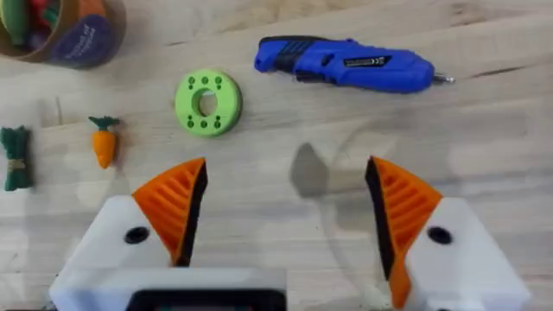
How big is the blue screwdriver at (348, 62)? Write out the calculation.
True size ~ 22.1 cm
Edge pixels: (257, 51), (446, 75)
Size in pixels = sqrt((446 - 257)**2 + (75 - 51)**2) = 191 px
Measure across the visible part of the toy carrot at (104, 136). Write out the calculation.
True size ~ 7.2 cm
Edge pixels: (104, 117), (104, 168)
Size in pixels = 168 - 117 = 51 px
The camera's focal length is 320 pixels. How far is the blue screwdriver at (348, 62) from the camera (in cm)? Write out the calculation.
Distance from the camera = focal length * true size / size in pixels = 320 * 22.1 / 191 = 37.0 cm
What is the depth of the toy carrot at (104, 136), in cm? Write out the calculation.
Distance from the camera = focal length * true size / size in pixels = 320 * 7.2 / 51 = 45.2 cm
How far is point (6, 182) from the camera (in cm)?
47.8
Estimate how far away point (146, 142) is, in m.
0.455
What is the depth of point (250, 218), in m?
0.419
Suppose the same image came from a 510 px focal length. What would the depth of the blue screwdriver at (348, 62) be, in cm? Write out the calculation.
Distance from the camera = focal length * true size / size in pixels = 510 * 22.1 / 191 = 59.0 cm
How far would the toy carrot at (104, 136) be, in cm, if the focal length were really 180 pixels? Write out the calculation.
Distance from the camera = focal length * true size / size in pixels = 180 * 7.2 / 51 = 25.4 cm
